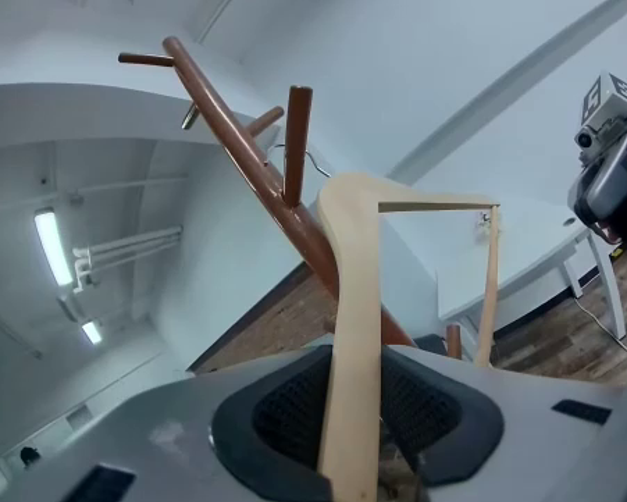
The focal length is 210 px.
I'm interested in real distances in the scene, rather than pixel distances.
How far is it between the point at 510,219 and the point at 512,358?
3.049 feet

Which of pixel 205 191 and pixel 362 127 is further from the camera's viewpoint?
pixel 205 191

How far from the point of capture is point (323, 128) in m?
1.259

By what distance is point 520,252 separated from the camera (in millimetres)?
653

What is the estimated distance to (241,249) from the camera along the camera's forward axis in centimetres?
202.1

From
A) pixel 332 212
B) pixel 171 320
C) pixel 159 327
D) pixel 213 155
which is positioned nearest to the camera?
pixel 332 212

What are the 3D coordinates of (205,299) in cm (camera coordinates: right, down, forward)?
(-145.2, 64.6, 268.9)

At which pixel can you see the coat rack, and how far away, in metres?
[248,155], 0.203 metres

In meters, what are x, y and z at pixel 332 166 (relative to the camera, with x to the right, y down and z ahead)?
(0.102, -0.480, 1.128)

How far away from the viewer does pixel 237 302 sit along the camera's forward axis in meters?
2.321

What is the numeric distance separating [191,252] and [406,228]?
97.93 inches

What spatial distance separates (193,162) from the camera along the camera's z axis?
6.724 feet

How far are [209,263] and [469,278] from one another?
97.91 inches

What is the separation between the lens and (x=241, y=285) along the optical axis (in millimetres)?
2188

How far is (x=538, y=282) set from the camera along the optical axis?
88.7 centimetres

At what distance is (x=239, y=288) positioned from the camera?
2.213 metres

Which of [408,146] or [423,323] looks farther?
[423,323]

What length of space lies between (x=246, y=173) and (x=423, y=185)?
3.991 ft
